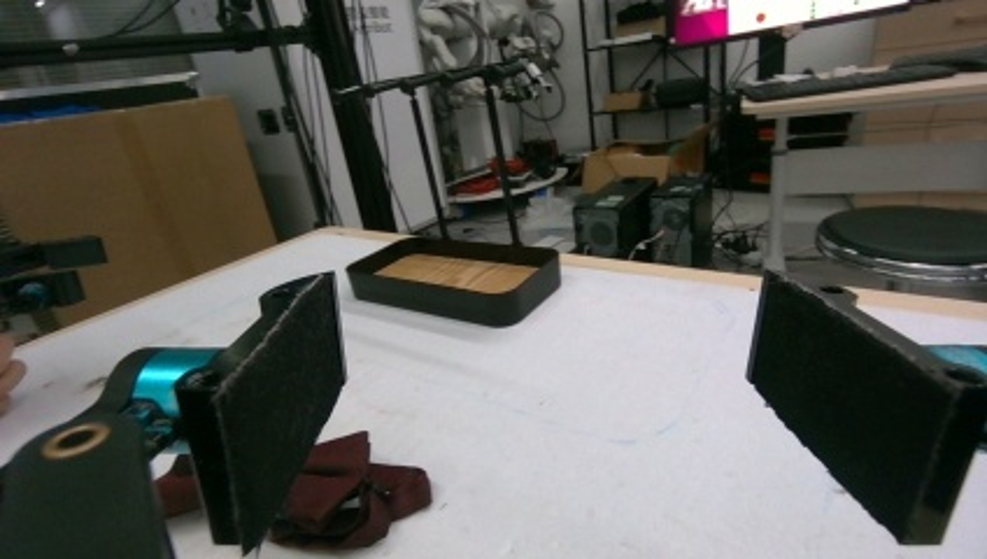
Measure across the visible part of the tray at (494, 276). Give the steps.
True size ≈ 20.1 cm
Edge pixels: (347, 272), (556, 290)
Size in the image = √((556 - 347)² + (290 - 272)²) = 210 px
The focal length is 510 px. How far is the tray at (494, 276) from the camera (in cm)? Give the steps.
Depth = focal length · true size / size in the image = 510 · 20.1 / 210 = 48.8 cm
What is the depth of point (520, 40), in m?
3.046
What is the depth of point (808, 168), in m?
1.615
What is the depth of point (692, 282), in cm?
42.0
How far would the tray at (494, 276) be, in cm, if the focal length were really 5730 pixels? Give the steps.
Depth = focal length · true size / size in the image = 5730 · 20.1 / 210 = 548.4 cm
